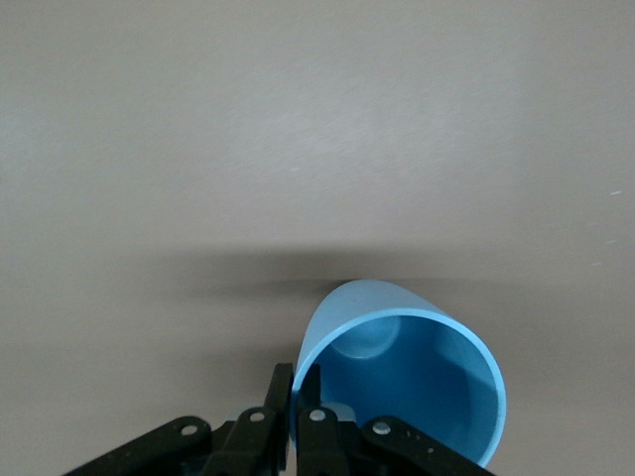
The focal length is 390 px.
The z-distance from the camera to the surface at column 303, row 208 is 228 mm.
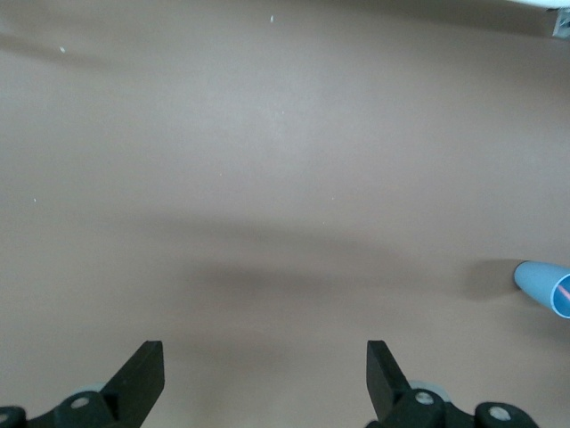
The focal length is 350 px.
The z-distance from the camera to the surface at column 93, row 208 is 574 mm.
